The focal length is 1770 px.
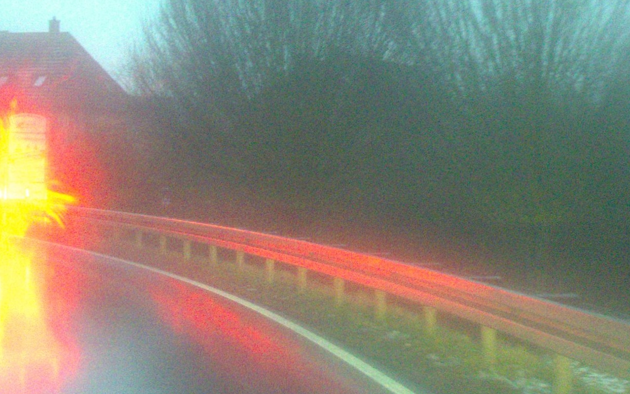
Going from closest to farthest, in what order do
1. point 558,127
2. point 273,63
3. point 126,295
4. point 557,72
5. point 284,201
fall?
point 557,72
point 558,127
point 273,63
point 284,201
point 126,295

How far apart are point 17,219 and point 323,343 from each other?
65.9ft

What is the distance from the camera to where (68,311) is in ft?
155

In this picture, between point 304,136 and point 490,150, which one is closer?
point 490,150

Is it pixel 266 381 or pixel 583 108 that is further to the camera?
pixel 266 381

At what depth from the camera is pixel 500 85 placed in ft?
74.9

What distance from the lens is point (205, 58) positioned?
34.4 meters

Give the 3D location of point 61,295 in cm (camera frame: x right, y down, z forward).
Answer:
(-680, 263, 4745)

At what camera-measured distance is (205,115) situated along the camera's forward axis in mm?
34800

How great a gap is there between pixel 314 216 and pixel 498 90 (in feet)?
42.2

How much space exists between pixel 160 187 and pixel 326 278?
20150mm

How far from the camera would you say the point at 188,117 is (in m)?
34.7

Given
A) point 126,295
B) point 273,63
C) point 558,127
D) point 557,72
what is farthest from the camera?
point 126,295

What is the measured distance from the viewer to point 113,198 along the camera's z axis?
43.0 meters

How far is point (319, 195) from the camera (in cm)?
3529

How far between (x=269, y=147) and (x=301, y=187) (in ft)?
3.53

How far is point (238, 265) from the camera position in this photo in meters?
27.4

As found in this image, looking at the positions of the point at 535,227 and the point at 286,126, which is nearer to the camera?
the point at 535,227

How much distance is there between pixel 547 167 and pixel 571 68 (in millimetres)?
1359

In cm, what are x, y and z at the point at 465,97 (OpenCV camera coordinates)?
(197, -130, 2330)

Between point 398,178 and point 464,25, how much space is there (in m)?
13.0

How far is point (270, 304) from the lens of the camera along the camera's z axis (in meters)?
19.8

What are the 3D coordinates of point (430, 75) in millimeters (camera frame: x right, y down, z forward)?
(1556, -1625, 23848)
